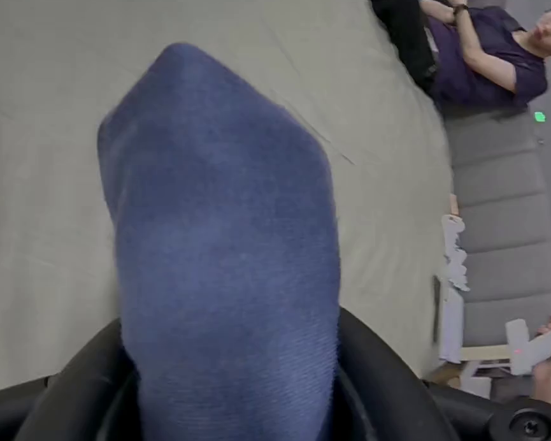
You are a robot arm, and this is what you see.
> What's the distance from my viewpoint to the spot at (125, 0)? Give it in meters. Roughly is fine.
0.23 m from the camera.
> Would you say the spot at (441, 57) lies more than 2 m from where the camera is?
No
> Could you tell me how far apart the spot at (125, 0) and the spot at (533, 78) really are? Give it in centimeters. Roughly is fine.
Somewhere around 131 cm.
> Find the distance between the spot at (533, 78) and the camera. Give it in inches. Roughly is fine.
Roughly 39 in.
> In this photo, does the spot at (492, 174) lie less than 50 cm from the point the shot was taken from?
No
